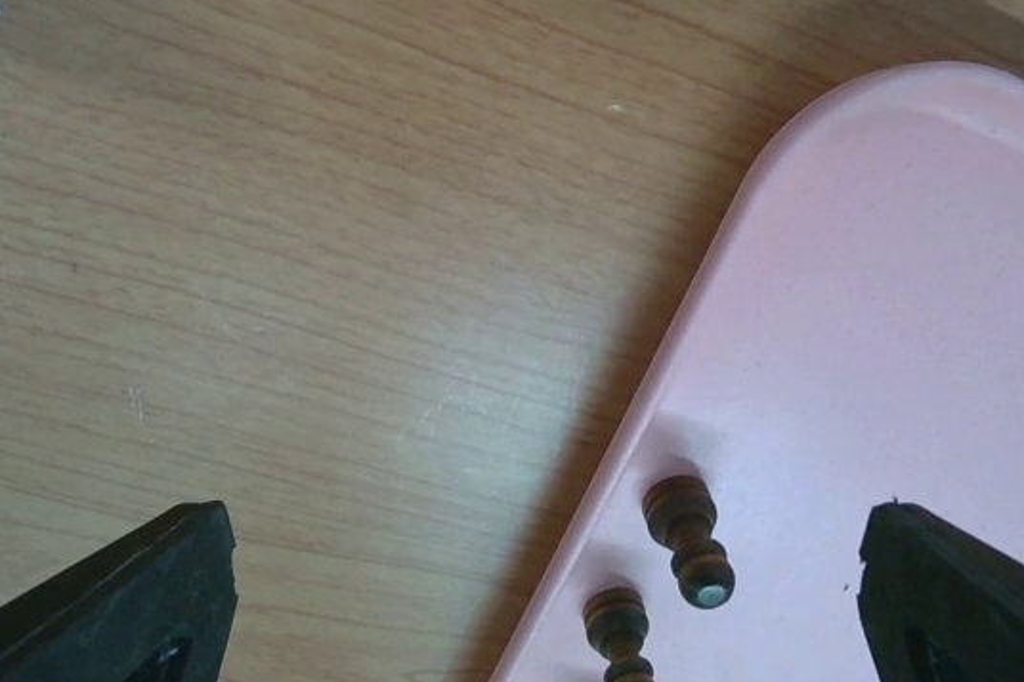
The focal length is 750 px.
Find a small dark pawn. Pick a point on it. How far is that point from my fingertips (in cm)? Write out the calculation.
Where the fingertips would meet: at (548, 550), depth ≈ 9.5 cm
Small dark pawn: at (679, 507), depth ≈ 16.1 cm
Ahead = object depth − fingertip depth = 16.1 − 9.5 = 6.6 cm
Right of the fingertips ≈ 2.9 cm
Down from the fingertips ≈ 1.5 cm
Straight-line distance = √(ahead² + right² + down²) = √(6.6² + 2.9² + 1.5²) = 7.4 cm
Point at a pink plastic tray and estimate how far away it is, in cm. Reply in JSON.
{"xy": [917, 319], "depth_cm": 15.8}
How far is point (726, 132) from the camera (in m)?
0.140
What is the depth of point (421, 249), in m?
0.143
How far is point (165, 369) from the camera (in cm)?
14.8
